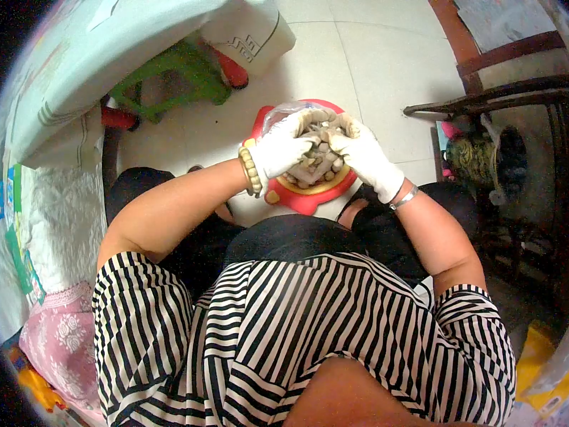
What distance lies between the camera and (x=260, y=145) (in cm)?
29.1

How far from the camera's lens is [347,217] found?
2.130 feet

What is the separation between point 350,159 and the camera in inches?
12.16

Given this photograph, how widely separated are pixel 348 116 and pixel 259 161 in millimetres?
161

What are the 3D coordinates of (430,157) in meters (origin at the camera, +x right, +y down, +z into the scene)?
(0.570, -0.232, 0.701)

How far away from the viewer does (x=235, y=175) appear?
0.915 ft

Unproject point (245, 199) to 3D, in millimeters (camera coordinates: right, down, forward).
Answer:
(-127, -45, 694)

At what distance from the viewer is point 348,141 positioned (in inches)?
12.10

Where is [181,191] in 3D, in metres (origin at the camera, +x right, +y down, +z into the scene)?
(-0.124, -0.026, 0.239)

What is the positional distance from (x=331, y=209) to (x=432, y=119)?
547mm

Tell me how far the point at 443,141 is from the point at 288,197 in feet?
2.02

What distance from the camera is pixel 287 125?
0.29 m

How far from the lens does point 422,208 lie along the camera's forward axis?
0.28 meters

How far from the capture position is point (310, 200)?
0.65 m

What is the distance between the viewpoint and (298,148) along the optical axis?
0.30 meters

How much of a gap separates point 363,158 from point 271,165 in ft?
0.45
